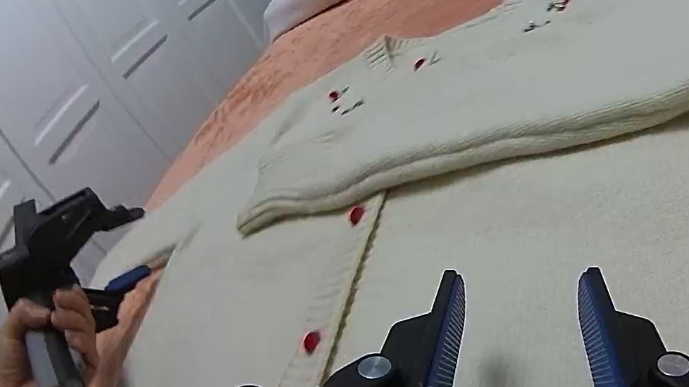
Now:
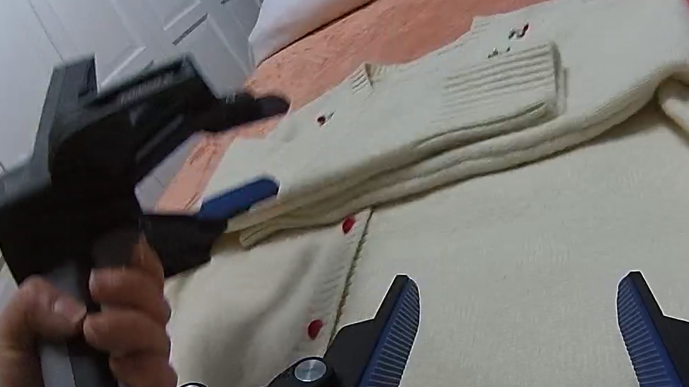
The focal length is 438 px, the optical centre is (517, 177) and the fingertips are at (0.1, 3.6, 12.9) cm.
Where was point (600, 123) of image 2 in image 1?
[668, 109]
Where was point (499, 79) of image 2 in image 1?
[539, 55]
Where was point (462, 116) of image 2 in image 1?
[497, 94]
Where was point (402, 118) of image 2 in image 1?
[426, 96]
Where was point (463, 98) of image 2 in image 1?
[498, 74]
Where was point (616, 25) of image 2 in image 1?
out of view
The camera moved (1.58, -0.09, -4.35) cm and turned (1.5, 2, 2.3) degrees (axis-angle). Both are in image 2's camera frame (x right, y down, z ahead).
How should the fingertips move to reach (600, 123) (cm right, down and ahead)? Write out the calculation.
Match in image 1: (668, 109)
Lens distortion: too large to triangulate
Estimated depth: about 24.0 cm
Right of the camera = (x - centre x) * depth / focal length = (600 - 517) * 24.0 / 438 = 4.5 cm
Down from the camera = (y - centre y) * depth / focal length = (123 - 177) * 24.0 / 438 = -3.0 cm
From the fingertips = (right, down, depth) - fingertips = (4.5, -3.0, 24.0) - (0.1, 3.6, 12.9) = (4.4, -6.6, 11.1) cm
Would the fingertips close on that exact spot? no
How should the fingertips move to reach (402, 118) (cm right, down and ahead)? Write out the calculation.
Match in image 1: (426, 96)
Lens distortion: small
With the camera's turn undone = (426, 96) rotated by (-1.5, -2, -2.3) degrees = (407, 111)
Parallax in y = 111 - 118 = -7 px, too small to triangulate
Estimated depth: about 30.2 cm
Right of the camera: about -8.2 cm
Down from the camera: about -4.2 cm
From the fingertips = (right, down, depth) - fingertips = (-8.2, -4.2, 30.2) - (0.1, 3.6, 12.9) = (-8.3, -7.8, 17.3) cm
Would the fingertips close on that exact spot? no
